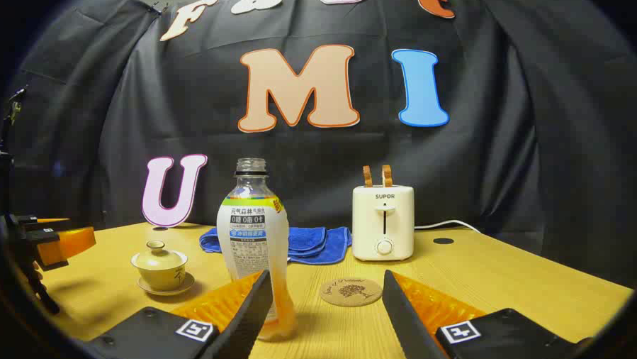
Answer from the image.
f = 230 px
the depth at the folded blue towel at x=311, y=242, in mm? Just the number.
536
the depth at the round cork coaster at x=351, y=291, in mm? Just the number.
313
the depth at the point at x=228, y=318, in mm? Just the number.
82
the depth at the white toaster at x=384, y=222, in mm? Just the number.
423
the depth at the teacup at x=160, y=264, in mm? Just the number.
233
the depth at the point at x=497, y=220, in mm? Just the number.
579
